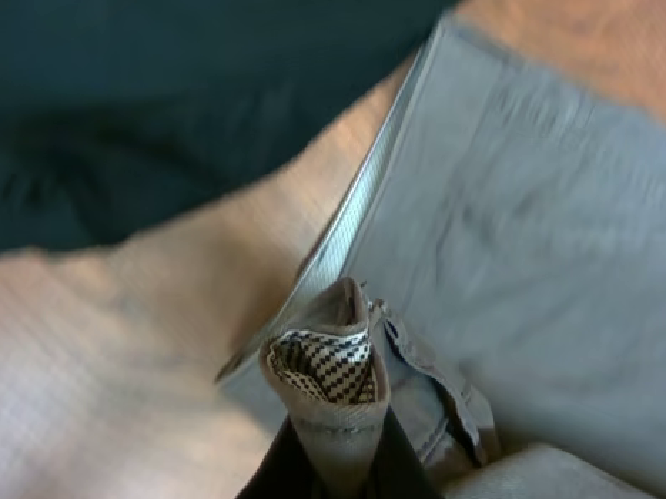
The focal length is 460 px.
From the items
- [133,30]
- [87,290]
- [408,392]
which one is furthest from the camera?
[408,392]

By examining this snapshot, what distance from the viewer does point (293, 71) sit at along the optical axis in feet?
0.68

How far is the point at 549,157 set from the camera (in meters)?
0.25

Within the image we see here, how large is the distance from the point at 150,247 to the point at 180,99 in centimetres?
7.2

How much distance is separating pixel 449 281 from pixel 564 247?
0.233ft

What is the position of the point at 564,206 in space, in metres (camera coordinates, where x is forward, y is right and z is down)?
(0.257, 0.131, -0.025)

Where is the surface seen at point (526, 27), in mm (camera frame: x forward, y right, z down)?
(250, 107, -122)

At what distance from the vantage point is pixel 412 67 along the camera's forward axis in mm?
240

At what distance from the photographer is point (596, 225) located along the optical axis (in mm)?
261

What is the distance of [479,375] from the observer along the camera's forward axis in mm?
254

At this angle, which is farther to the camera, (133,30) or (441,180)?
(441,180)

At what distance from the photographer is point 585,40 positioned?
256 millimetres

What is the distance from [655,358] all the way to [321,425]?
0.932 feet

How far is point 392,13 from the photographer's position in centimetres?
21.8

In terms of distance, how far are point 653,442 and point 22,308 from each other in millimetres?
354

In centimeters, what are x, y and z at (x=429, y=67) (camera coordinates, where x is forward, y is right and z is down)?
(24.2, 5.1, -9.6)

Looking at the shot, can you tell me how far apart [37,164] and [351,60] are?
14.1 cm

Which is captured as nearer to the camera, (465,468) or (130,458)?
(130,458)

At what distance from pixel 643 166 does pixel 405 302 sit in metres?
0.17

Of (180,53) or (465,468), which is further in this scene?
(465,468)

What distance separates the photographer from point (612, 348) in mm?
265

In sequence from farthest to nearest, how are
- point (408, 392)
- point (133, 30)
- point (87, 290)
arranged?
point (408, 392) > point (87, 290) > point (133, 30)

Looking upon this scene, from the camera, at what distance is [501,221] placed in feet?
0.82
